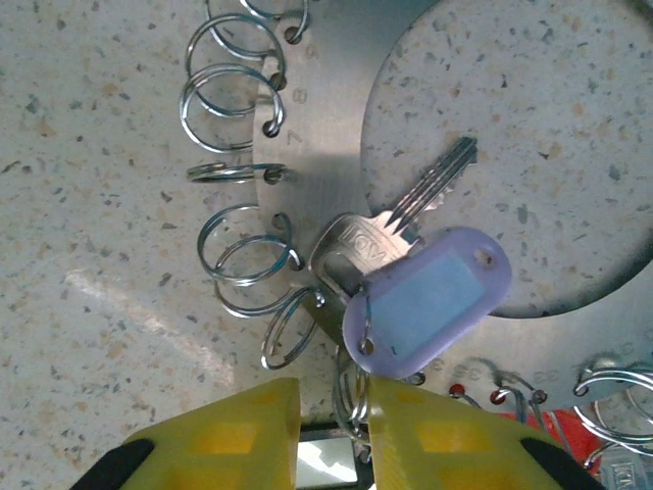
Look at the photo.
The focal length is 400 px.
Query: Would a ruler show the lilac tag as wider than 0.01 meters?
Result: Yes.
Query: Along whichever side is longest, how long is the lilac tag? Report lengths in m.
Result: My estimate is 0.049 meters.
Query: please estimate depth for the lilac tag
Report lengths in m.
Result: It's about 0.103 meters away.
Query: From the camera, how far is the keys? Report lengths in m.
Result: About 0.105 meters.
